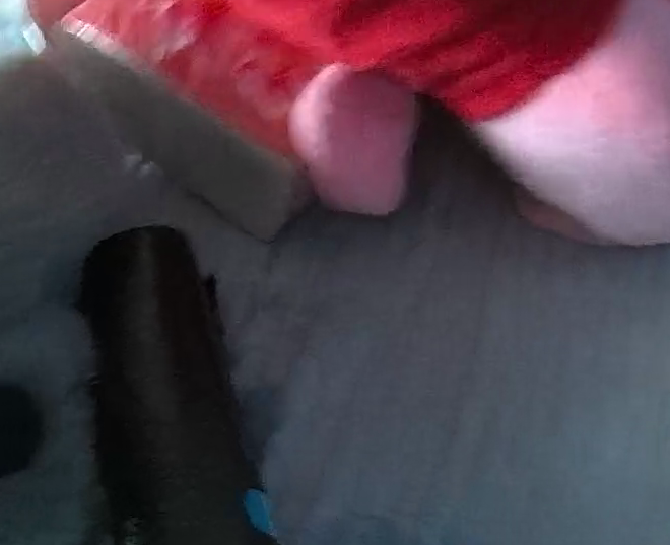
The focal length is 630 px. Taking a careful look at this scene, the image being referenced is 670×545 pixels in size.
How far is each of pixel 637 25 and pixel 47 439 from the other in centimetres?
15.4

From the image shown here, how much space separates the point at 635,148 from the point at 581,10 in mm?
34

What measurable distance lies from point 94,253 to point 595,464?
0.13 meters

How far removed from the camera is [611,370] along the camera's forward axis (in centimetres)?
15.6

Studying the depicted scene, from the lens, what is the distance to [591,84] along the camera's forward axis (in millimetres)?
125

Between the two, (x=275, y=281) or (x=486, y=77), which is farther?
(x=275, y=281)

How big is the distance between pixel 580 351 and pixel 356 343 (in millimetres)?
61

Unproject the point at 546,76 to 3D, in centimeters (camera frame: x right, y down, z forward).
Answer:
(4.5, -4.4, 12.5)

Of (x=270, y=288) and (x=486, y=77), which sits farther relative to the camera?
(x=270, y=288)

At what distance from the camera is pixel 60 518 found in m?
0.12

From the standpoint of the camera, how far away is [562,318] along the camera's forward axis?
166 millimetres

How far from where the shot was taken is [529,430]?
14.7 cm

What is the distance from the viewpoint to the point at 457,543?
13.2cm

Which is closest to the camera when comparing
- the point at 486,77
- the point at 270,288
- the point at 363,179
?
the point at 486,77

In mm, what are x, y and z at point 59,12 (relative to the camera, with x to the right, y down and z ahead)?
(-78, -83, 166)

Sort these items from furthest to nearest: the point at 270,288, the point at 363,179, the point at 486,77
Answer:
the point at 270,288 > the point at 363,179 > the point at 486,77

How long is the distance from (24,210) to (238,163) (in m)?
0.06

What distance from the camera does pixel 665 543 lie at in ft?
0.42

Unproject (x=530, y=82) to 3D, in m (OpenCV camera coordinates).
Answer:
(0.042, -0.042, 0.127)

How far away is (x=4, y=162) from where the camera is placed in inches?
4.94

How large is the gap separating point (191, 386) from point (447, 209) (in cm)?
10.0

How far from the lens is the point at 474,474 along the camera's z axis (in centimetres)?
14.1

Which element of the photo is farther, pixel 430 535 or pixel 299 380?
pixel 299 380
